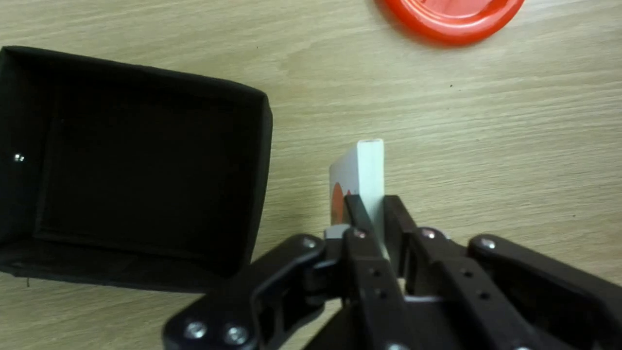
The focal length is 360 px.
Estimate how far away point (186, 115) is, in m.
0.289
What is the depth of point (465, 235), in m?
0.320
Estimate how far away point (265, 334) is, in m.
0.096
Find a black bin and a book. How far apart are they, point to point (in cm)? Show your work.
Black bin: at (134, 141), depth: about 28.6 cm
Book: at (357, 170), depth: about 17.6 cm
Gap across the image: about 16.6 cm
Depth gap = 28.6 - 17.6 = 11.0 cm
Straight-line distance = sqrt(gap across the image^2 + depth gap^2) = sqrt(16.6^2 + 11.0^2) = 19.9 cm
